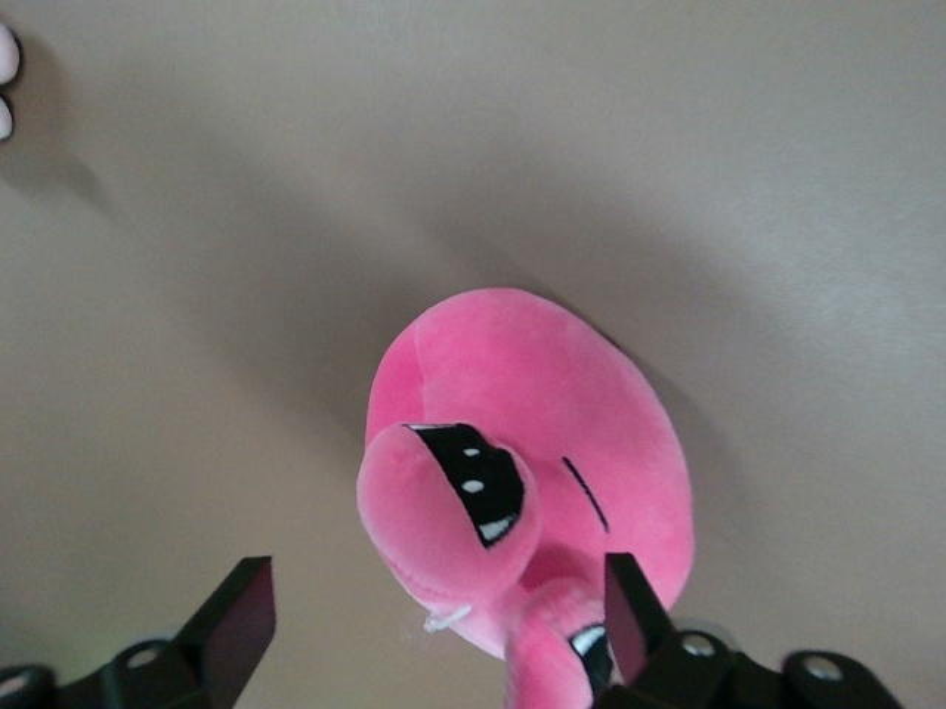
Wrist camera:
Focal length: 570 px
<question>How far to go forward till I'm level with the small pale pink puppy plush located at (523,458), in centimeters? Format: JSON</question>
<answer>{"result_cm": 6.9}</answer>
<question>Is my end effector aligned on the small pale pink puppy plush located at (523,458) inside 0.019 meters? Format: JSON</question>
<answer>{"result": false}</answer>
